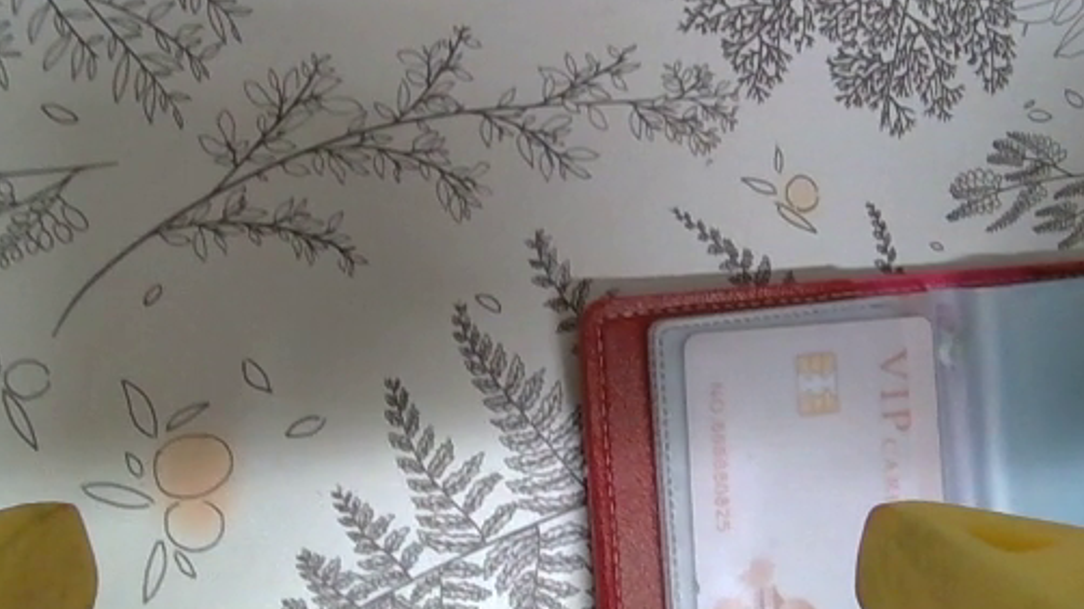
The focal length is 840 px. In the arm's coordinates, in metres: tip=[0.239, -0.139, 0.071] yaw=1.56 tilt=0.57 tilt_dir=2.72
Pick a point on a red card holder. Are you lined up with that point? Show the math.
Red card holder: pixel (620, 441)
Going straight down, the gripper lands at: (423, 440)
Offset right in the picture ≈ 0.036 m
Offset up in the picture ≈ -0.002 m
Picture right, in the arm's axes = (cos(yaw), sin(yaw)) = (cos(1.56), sin(1.56)) = (0.011, 1.000)
Picture up, in the arm's axes = (-sin(yaw), cos(yaw)) = (-1.000, 0.011)
Move = offset right × picture right + offset up × picture up = 0.036 × (0.011, 1.000) + (-0.002) × (-1.000, 0.011) = (0.002, 0.036) m
Goal = tip + move = (0.239, -0.139) + (0.002, 0.036) = (0.241, -0.103) m
Length of the move = √(0.002² + 0.036²) = 0.036 m
Lined up (within 0.02 m)? 0.036 ≥ 0.02, so no
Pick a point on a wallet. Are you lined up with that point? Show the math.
Wallet: pixel (754, 415)
Going straight down, the gripper lands at: (423, 440)
Offset right in the picture ≈ 0.064 m
Offset up in the picture ≈ 0.002 m
Picture right, in the arm's axes = (cos(yaw), sin(yaw)) = (cos(1.56), sin(1.56)) = (0.011, 1.000)
Picture up, in the arm's axes = (-sin(yaw), cos(yaw)) = (-1.000, 0.011)
Move = offset right × picture right + offset up × picture up = 0.064 × (0.011, 1.000) + 0.002 × (-1.000, 0.011) = (-0.001, 0.064) m
Goal = tip + move = (0.239, -0.139) + (-0.001, 0.064) = (0.238, -0.075) m
Length of the move = √((-0.001)² + 0.064²) = 0.064 m
Lined up (within 0.02 m)? 0.064 ≥ 0.02, so no
